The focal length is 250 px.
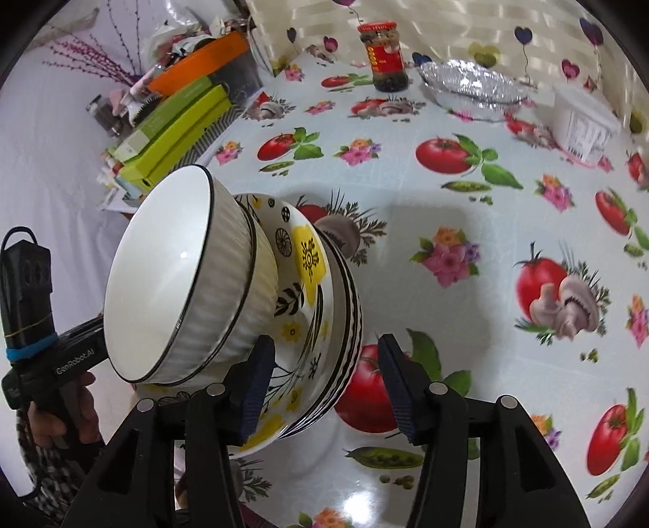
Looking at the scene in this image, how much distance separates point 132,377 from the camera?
86 mm

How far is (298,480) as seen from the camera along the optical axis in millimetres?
148

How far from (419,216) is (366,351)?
0.130 meters

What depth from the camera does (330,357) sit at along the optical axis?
0.110 meters

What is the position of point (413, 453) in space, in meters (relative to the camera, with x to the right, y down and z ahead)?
(0.064, 0.126, 0.136)

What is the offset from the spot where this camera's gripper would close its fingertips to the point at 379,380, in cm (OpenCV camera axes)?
(4.0, 4.0, 3.9)

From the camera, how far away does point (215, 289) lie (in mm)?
85

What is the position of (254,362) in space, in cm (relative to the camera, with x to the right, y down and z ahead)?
(-2.7, 3.4, 9.1)

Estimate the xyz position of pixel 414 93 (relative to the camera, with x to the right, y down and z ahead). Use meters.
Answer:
(0.154, -0.311, 0.321)

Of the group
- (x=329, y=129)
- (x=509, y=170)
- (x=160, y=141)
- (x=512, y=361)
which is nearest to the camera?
(x=512, y=361)

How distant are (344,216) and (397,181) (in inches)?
2.75

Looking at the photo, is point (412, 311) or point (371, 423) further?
point (412, 311)

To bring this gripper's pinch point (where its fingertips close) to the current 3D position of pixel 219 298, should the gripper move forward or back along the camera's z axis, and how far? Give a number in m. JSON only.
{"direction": "back", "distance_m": 0.041}

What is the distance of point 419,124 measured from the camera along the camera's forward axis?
0.905 feet

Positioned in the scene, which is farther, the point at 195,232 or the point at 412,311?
the point at 412,311

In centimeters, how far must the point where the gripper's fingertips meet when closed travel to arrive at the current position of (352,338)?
1.7

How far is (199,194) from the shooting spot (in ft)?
0.397

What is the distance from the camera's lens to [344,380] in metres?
0.136

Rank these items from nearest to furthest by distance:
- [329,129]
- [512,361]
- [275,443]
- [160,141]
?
[512,361] → [275,443] → [329,129] → [160,141]

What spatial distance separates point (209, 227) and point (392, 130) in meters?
0.300

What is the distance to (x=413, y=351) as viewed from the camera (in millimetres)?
170

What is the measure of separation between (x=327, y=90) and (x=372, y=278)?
43.2cm

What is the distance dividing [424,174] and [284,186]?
0.167 m

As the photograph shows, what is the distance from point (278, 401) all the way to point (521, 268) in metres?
0.209

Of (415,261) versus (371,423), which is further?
(415,261)

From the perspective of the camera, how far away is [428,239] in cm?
20.4

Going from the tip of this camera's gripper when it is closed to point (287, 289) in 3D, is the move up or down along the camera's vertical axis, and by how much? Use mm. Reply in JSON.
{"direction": "up", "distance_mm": 27}
